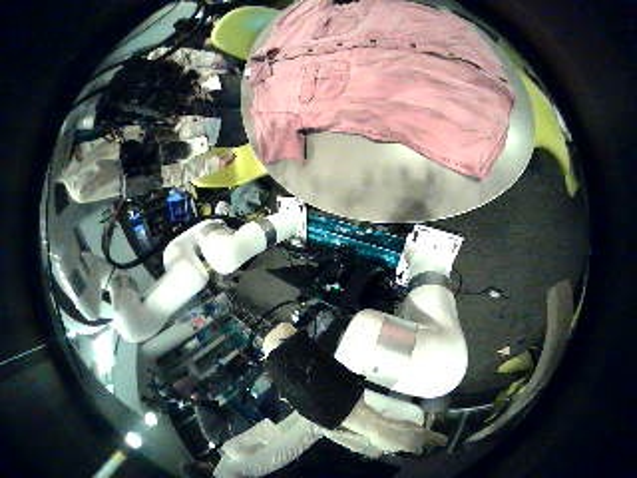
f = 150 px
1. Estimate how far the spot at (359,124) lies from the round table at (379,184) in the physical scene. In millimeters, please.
129 millimeters
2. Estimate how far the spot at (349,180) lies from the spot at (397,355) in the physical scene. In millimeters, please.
327 millimeters
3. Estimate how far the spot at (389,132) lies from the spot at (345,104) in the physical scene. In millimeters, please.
122 millimeters
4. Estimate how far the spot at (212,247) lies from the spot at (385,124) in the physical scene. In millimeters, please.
449 millimeters
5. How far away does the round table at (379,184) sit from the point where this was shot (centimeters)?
29 centimeters
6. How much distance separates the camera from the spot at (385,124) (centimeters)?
21 centimeters
